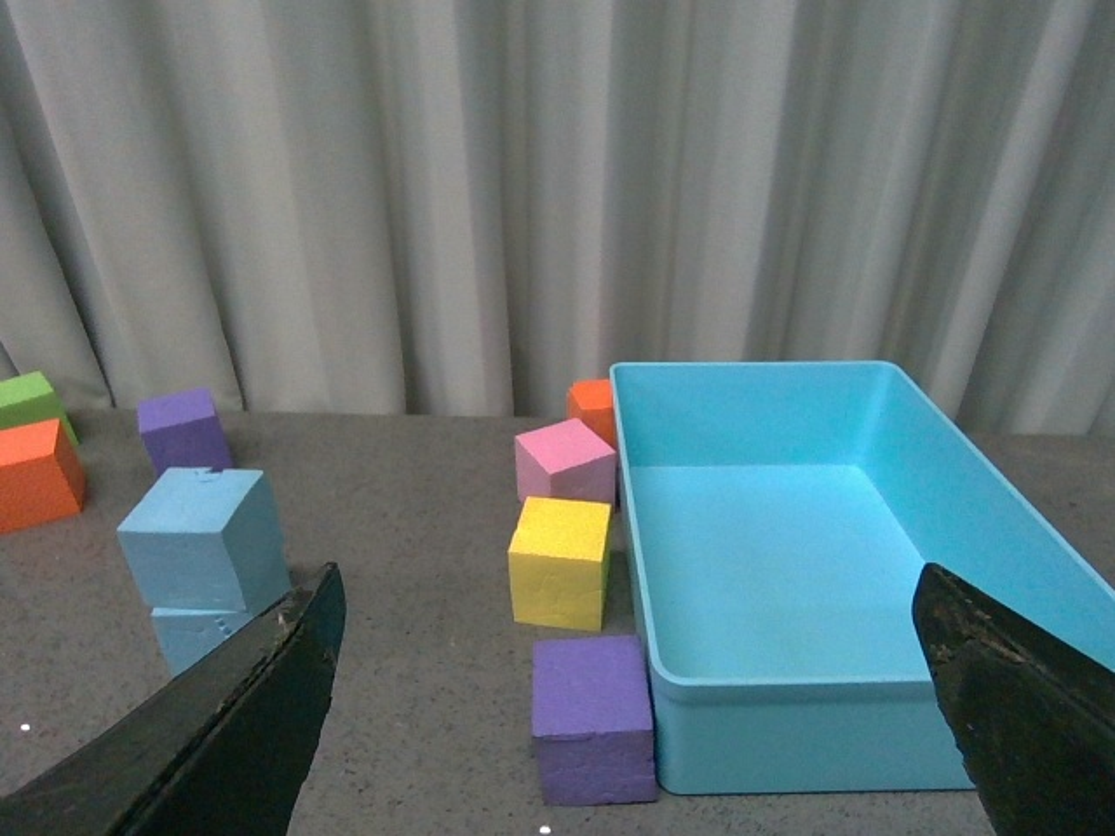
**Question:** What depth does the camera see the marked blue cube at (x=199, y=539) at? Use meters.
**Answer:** 0.373

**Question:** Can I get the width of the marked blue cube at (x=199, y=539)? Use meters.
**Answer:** 0.092

